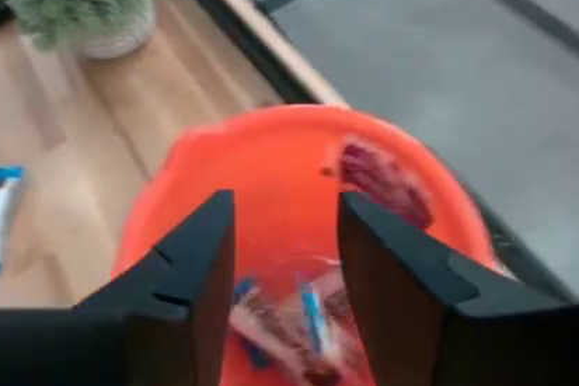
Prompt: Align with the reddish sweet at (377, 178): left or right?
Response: right

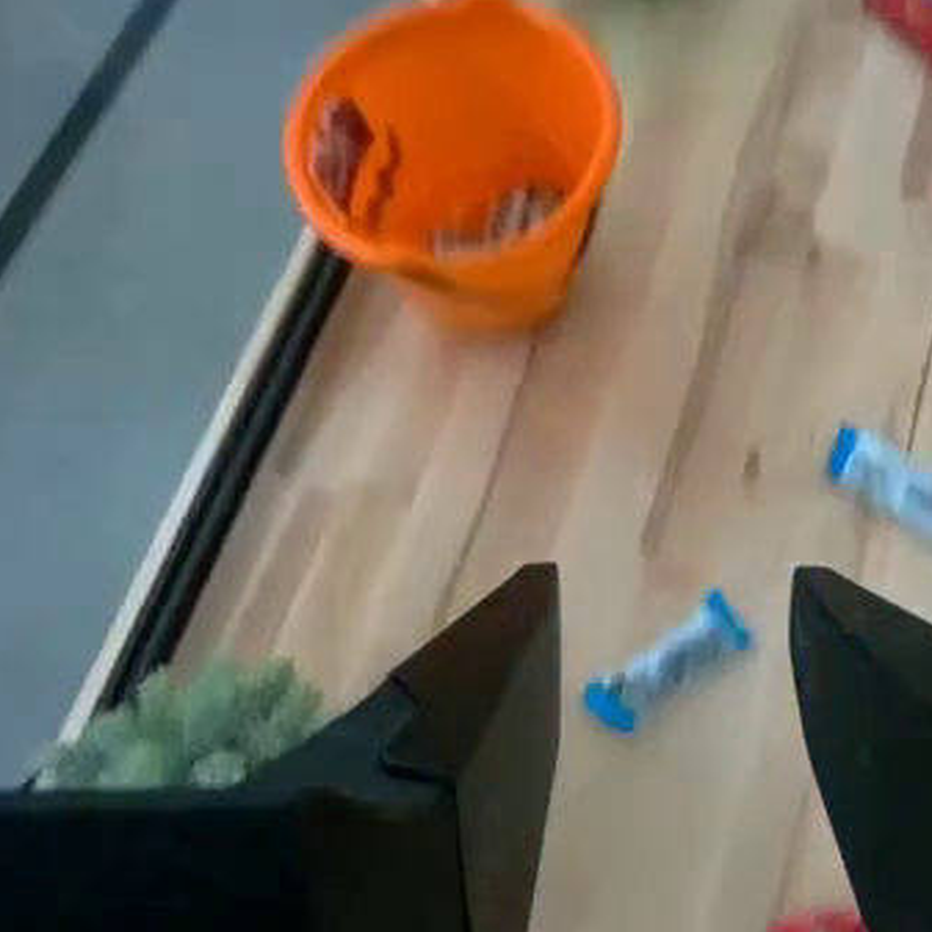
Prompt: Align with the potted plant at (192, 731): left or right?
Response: left

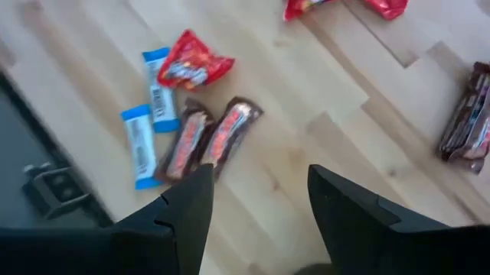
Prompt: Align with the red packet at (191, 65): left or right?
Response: left

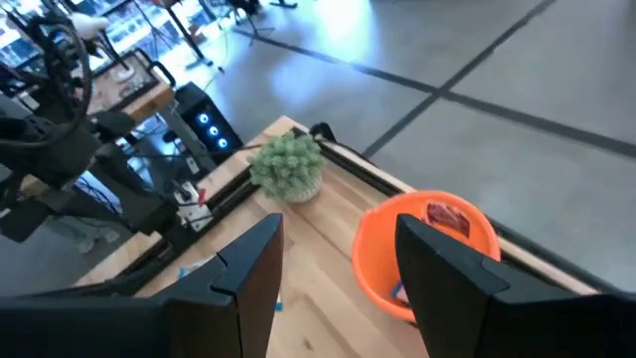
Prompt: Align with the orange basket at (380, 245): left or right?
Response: right

